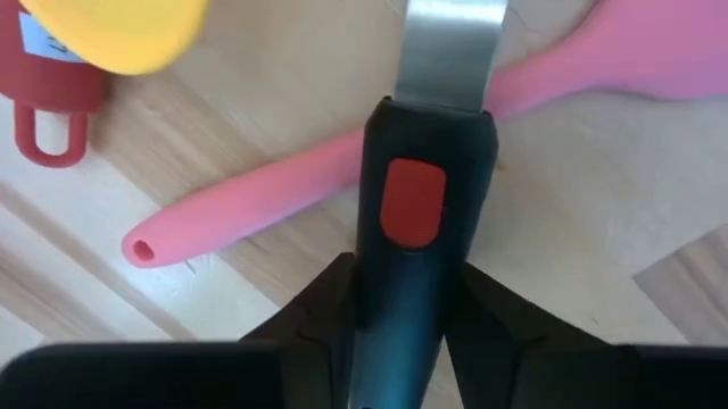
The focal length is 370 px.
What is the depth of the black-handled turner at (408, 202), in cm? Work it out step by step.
Actual span ≈ 2.5 cm
Edges: (359, 198), (480, 208)
Apparent span = √((480 - 359)² + (208 - 198)²) = 121 px
Depth = focal length × actual span / apparent span = 370 × 2.5 / 121 = 7.6 cm
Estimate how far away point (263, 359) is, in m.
0.033
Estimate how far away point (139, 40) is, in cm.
6.2
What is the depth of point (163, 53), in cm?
6.2
